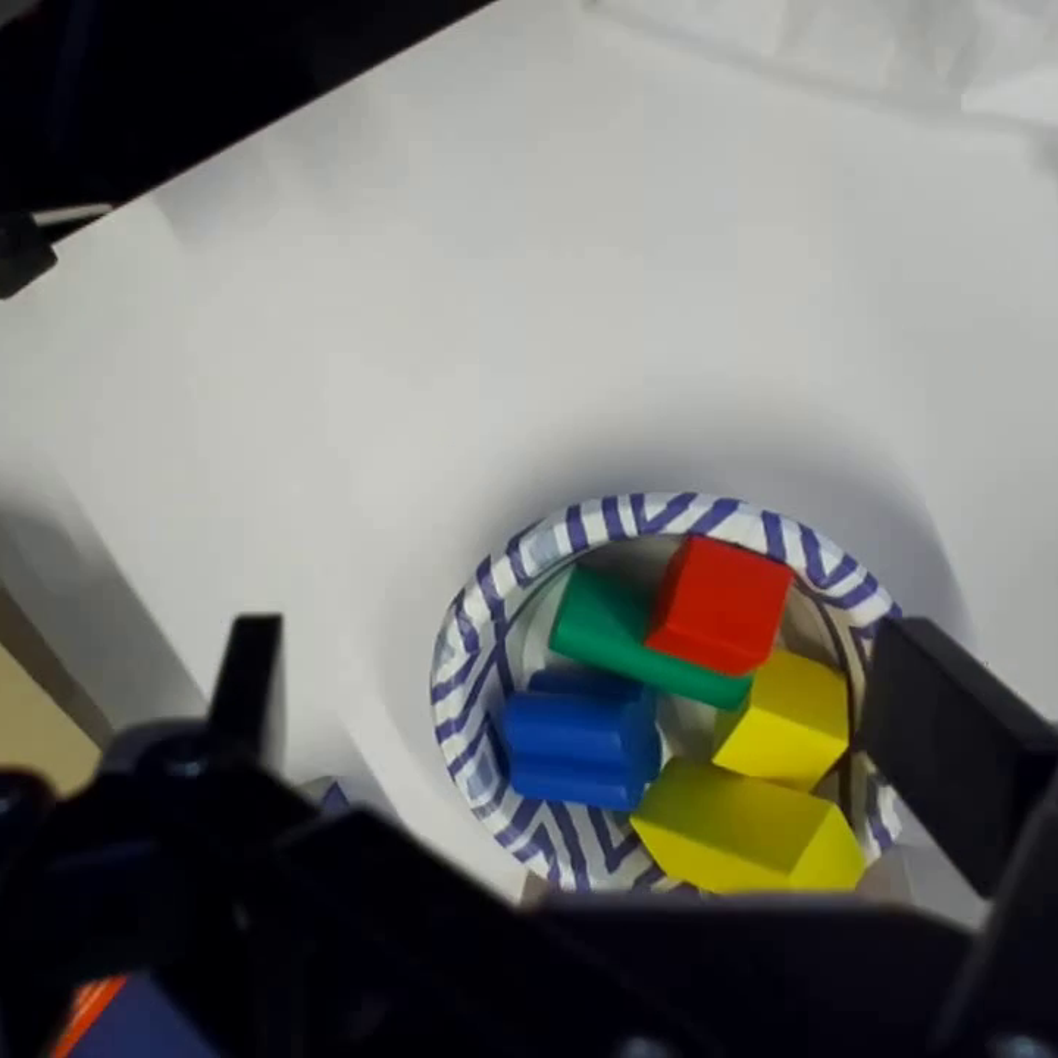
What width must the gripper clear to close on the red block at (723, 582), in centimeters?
Approximately 3.5 centimeters.
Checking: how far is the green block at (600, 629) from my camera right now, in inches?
Its depth is about 13.3 inches.
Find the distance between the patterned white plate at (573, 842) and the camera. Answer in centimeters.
About 37.0 centimeters from the camera.
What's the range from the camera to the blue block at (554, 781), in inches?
Approximately 13.7 inches.
